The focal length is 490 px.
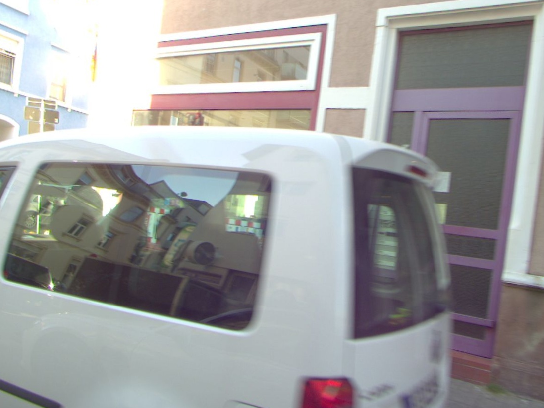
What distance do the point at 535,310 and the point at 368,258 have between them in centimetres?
381

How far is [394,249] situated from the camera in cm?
176

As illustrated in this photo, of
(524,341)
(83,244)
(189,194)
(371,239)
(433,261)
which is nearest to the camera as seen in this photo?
(371,239)

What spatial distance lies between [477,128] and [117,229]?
14.2ft

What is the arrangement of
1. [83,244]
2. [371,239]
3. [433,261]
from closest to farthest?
[371,239] < [433,261] < [83,244]

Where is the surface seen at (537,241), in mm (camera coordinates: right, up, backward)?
(2524, -344, -4654)

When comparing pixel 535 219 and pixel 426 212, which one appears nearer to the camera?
pixel 426 212

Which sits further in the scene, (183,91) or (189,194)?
(183,91)

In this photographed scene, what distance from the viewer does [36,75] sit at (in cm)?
2165

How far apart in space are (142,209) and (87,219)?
0.63 meters

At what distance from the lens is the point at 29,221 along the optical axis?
7.27 feet

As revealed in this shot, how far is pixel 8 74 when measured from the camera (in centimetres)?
2134

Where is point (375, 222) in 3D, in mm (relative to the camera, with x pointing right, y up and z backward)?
(341, -60, -1621)

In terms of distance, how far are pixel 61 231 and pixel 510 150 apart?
14.4 ft

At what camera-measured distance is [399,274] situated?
73.9 inches

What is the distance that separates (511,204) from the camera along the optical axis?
4933 millimetres

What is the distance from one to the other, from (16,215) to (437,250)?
1.87 metres

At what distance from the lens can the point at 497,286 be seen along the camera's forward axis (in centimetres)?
495

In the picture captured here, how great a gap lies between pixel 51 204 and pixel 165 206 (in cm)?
77

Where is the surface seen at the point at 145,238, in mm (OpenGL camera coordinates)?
(-535, -141, -2067)

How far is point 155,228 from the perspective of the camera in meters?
1.87

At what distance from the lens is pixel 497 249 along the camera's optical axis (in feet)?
16.3

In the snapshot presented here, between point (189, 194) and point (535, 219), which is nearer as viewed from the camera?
point (189, 194)
